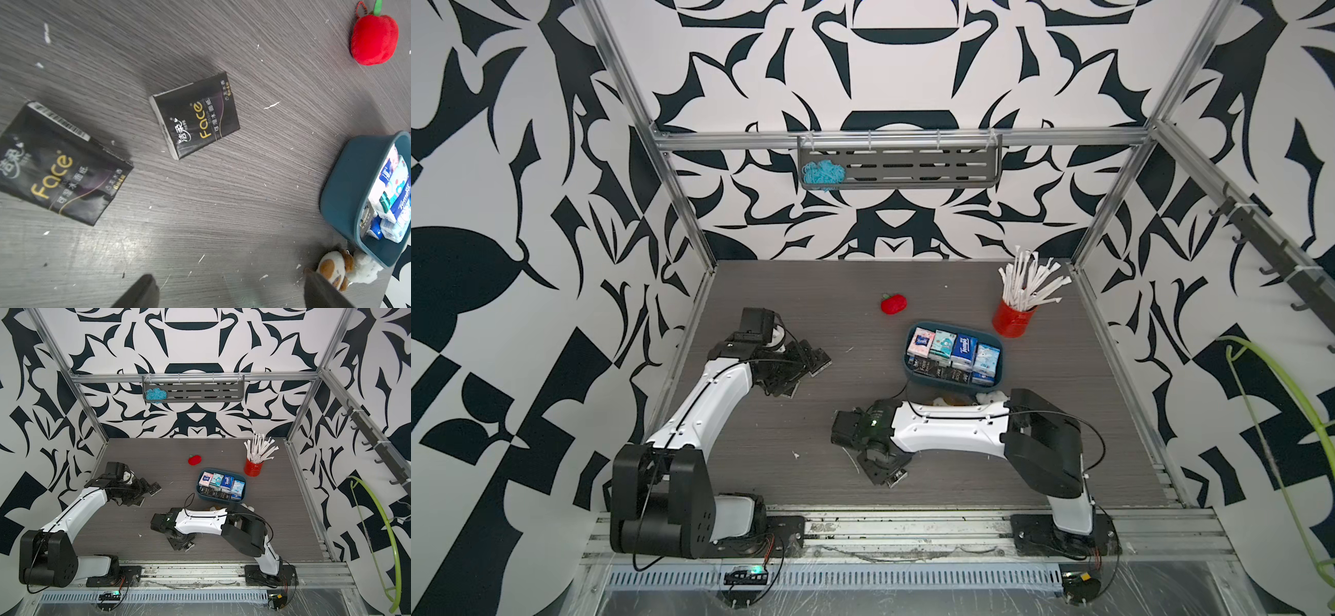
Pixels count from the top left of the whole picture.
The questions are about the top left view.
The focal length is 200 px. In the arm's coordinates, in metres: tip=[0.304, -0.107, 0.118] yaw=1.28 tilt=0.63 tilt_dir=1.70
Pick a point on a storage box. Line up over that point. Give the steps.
Storage box: at (344, 186)
Going straight down, the gripper lands at: (163, 211)
Offset right in the image ≈ 0.236 m
Offset up in the image ≈ -0.009 m, ignoring height (the point only appears above the landing spot because of the viewpoint)
Image right, in the arm's axes = (cos(yaw), sin(yaw)) = (cos(1.28), sin(1.28)) = (0.287, 0.958)
Image up, in the arm's axes = (-sin(yaw), cos(yaw)) = (-0.958, 0.287)
Move = offset right × image right + offset up × image up = 0.236 × (0.287, 0.958) + (-0.009) × (-0.958, 0.287) = (0.076, 0.224) m
Goal = tip + move = (0.304, -0.107) + (0.076, 0.224) = (0.380, 0.117) m
Distance to move = √(0.076² + 0.224²) = 0.237 m
Lined up already (within 0.02 m)? 0.237 ≥ 0.02, so no
